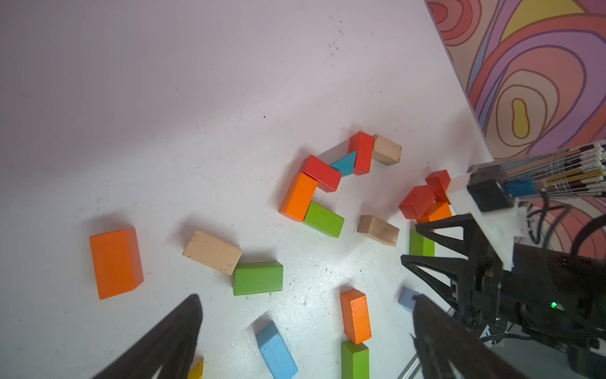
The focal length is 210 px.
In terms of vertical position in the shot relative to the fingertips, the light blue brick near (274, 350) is further down.
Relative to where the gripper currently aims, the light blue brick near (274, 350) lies 3.6 cm left and 19.9 cm down.
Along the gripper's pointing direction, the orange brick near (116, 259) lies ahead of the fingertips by 9.7 cm.
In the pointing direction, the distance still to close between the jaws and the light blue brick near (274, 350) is 8.5 cm.
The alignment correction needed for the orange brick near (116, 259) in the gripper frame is 18.9 cm left and 7.0 cm down.
